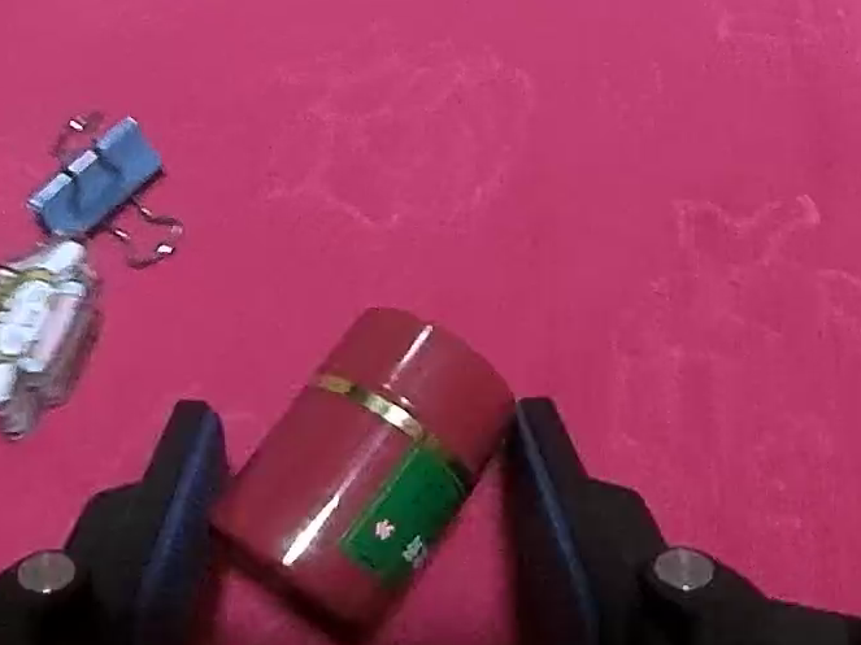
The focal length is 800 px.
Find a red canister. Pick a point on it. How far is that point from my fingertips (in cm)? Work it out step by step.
Where the fingertips would meet: at (367, 427), depth ≈ 12.9 cm
Red canister: at (352, 489), depth ≈ 9.6 cm
Ahead = object depth − fingertip depth = 9.6 − 12.9 = -3.3 cm
Right of the fingertips ≈ -0.2 cm
Down from the fingertips ≈ -0.1 cm
Total distance = √(ahead² + right² + down²) = √((-3.3)² + (-0.2)² + (-0.1)²) = 3.3 cm
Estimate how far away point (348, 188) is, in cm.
17.1
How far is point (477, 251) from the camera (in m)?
0.152
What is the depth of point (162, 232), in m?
0.175
